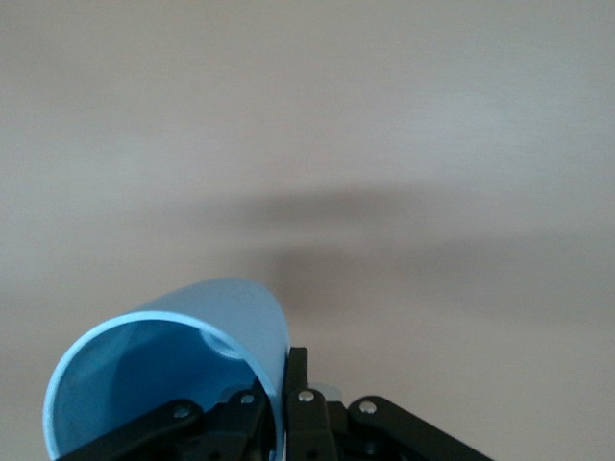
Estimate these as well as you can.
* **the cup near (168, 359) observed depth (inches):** 7.3
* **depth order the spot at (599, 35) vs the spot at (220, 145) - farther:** spot at (220, 145)
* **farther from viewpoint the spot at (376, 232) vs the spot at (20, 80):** spot at (20, 80)
